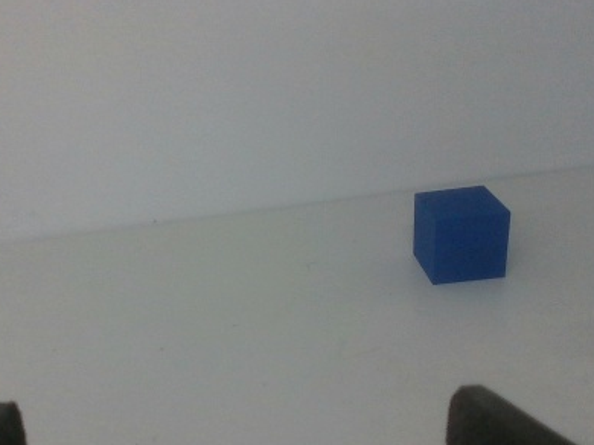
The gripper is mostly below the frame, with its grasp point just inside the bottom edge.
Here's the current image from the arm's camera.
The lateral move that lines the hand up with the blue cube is 161mm to the right.
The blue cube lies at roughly 471mm from the camera.
